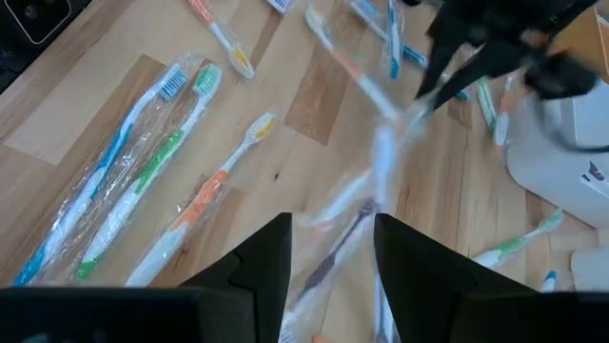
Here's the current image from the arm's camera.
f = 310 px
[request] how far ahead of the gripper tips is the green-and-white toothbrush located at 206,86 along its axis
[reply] about 16.8 centimetres
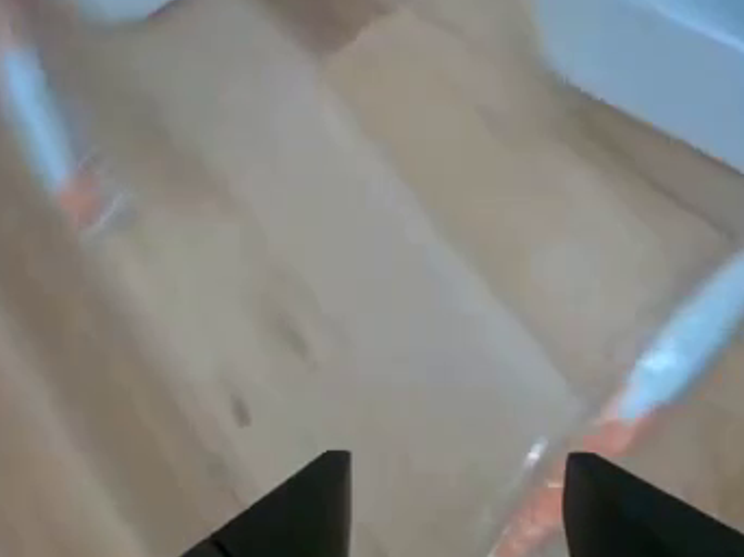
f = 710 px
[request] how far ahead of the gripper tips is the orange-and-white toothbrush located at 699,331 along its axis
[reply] about 8.6 centimetres
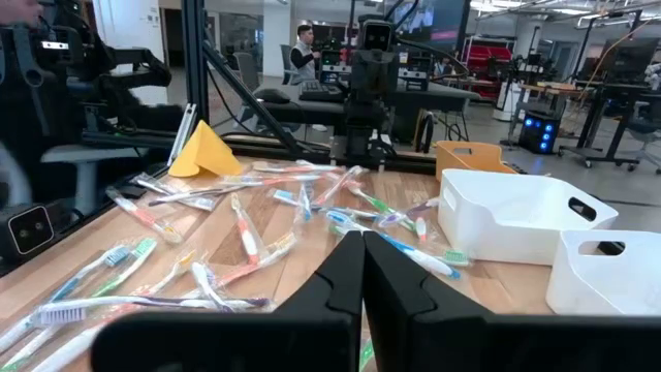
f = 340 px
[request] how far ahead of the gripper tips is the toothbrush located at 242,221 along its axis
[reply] about 32.4 centimetres
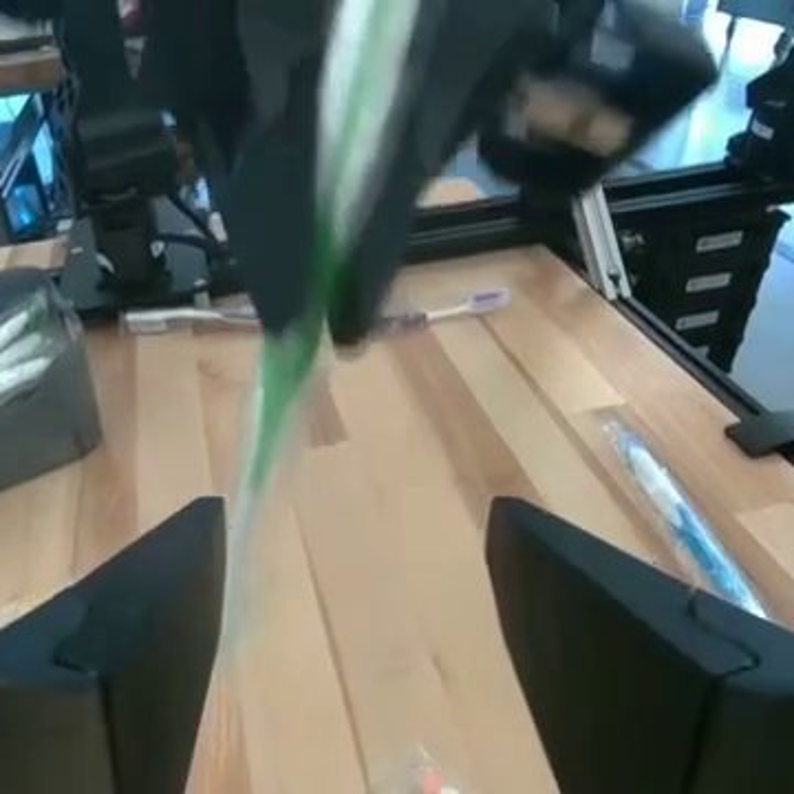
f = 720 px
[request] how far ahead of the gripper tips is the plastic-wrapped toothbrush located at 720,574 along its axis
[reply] about 18.7 centimetres
